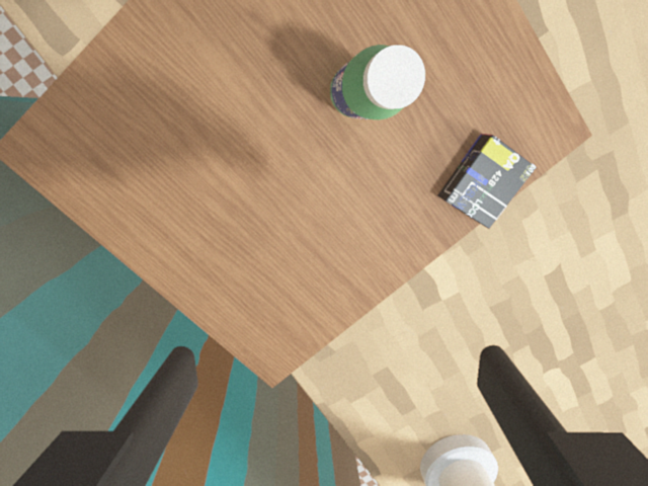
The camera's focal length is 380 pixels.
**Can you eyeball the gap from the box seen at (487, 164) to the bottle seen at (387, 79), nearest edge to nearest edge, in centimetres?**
approx. 9.5 centimeters

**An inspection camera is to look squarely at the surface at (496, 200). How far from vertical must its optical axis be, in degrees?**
approx. 0°

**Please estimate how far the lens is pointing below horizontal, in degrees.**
approx. 70°

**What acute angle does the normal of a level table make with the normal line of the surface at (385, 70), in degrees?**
approx. 0°

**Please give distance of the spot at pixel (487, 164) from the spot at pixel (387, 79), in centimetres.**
approx. 17.2 centimeters

